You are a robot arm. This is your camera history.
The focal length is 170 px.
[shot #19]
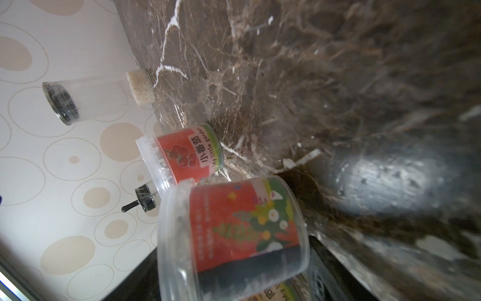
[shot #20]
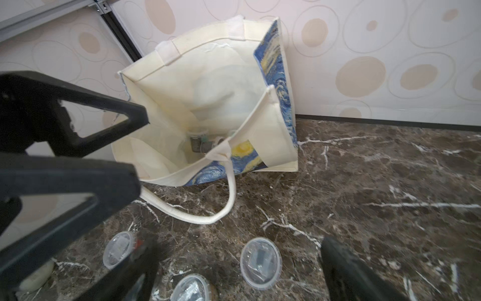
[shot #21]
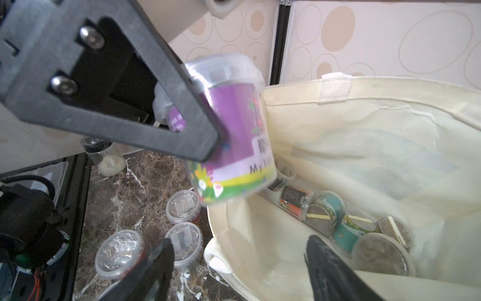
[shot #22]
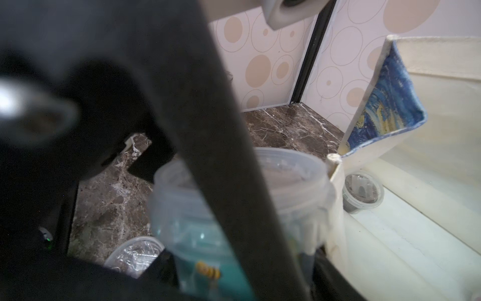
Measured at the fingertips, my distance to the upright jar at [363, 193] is 31.0cm.
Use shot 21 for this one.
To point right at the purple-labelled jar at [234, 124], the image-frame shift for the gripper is up.
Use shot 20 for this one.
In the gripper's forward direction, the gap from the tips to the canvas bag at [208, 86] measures 38.1cm.
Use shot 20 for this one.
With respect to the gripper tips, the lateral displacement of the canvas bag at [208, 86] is 8.1cm left.
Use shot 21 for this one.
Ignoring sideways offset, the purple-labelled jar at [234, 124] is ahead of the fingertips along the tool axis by 1.1cm.
